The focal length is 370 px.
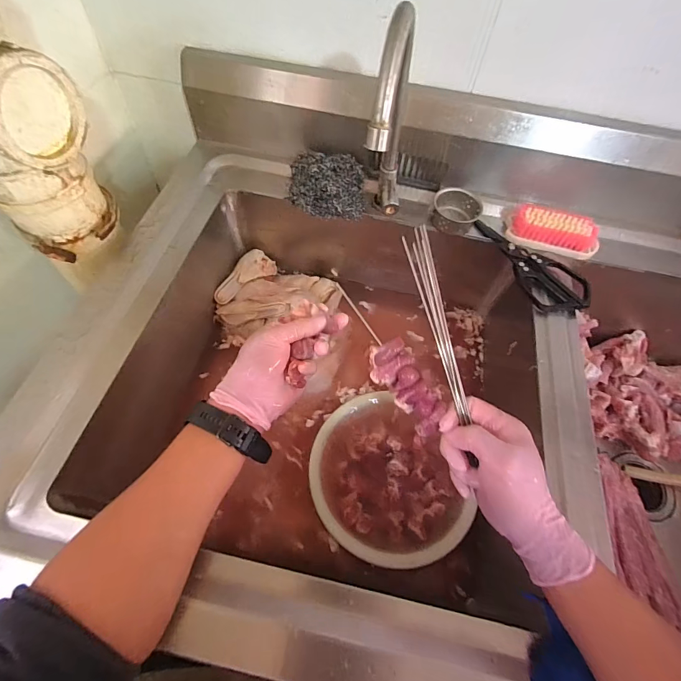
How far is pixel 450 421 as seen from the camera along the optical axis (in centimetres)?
35.0

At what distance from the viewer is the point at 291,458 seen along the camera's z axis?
582 millimetres

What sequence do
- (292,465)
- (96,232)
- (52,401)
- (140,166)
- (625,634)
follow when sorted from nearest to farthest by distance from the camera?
1. (625,634)
2. (52,401)
3. (96,232)
4. (292,465)
5. (140,166)

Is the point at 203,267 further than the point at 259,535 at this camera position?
Yes

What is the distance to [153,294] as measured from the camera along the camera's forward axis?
49.3 centimetres

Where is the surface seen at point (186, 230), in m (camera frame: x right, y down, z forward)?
(-0.230, -0.164, 0.554)

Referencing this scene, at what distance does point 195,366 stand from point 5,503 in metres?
0.32

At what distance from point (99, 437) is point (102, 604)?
21.3 centimetres

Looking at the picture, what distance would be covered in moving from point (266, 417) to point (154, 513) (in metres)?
0.12

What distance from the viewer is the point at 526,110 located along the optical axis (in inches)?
20.46

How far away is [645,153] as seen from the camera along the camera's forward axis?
529 millimetres

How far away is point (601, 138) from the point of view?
0.53 meters

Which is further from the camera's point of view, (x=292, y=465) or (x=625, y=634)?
(x=292, y=465)

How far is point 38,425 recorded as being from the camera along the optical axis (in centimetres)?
38.9

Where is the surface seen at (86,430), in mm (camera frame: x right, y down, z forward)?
(-278, 98, 406)

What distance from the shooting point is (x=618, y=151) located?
1.755ft

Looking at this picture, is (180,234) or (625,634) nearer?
(625,634)

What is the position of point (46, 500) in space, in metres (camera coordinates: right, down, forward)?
(-0.289, 0.157, 0.364)

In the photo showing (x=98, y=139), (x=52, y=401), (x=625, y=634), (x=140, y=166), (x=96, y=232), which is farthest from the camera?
(x=140, y=166)

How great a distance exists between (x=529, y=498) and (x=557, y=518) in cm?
3.5

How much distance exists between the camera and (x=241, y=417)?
352 millimetres

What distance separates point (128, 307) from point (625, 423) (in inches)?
33.53

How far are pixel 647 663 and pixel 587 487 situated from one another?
0.15 m
